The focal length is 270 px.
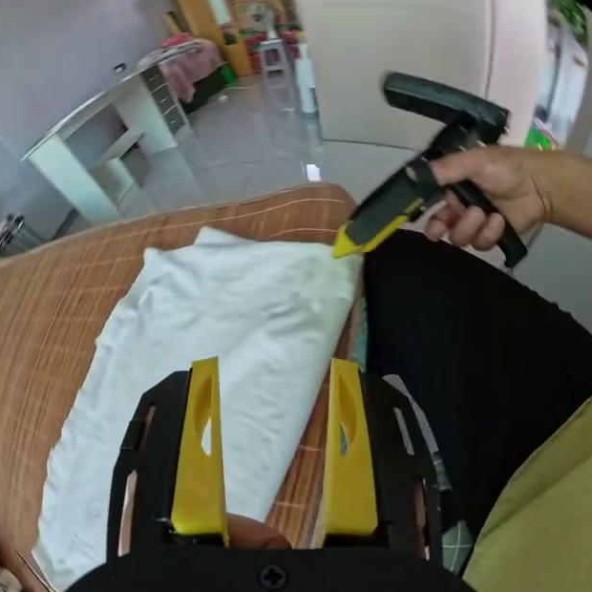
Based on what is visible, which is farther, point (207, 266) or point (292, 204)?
point (292, 204)

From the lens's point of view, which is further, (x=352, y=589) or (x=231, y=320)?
(x=231, y=320)

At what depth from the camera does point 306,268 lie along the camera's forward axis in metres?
0.41

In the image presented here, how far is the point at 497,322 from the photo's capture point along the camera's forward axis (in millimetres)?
342

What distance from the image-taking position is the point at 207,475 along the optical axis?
5.9 cm

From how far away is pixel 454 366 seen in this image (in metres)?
0.34

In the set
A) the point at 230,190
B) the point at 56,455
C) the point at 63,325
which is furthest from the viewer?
the point at 230,190

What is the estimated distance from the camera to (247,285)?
428mm

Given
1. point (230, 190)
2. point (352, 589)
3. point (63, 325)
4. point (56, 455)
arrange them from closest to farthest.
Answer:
point (352, 589) < point (56, 455) < point (63, 325) < point (230, 190)

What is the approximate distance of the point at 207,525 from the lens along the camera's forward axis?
0.05 meters

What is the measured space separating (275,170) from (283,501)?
2241mm

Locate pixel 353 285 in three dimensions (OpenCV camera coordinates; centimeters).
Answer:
(8.7, -1.9, 41.1)

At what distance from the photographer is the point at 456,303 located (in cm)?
37.4

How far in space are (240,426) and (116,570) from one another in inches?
11.37

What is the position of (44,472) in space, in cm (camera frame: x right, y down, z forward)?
(-54.0, 33.3, 32.3)

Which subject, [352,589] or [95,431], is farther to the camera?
[95,431]

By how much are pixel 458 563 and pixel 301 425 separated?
34.0cm

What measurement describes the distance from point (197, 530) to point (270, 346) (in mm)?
304

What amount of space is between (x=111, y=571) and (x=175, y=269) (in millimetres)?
539

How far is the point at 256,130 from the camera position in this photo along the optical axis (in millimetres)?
2656

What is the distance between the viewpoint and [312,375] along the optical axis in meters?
0.32

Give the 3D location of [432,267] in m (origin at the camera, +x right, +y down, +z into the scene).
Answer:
(0.216, -0.054, 0.410)

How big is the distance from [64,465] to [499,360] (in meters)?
0.77
